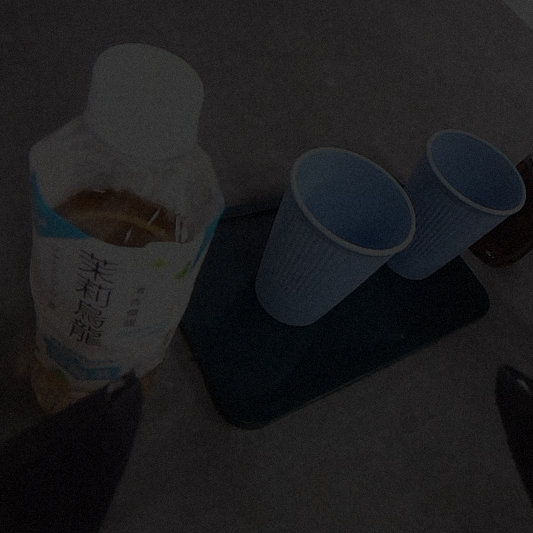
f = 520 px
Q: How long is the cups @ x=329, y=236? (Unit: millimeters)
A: 120 mm
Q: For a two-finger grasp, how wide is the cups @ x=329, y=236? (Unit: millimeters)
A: 73 mm
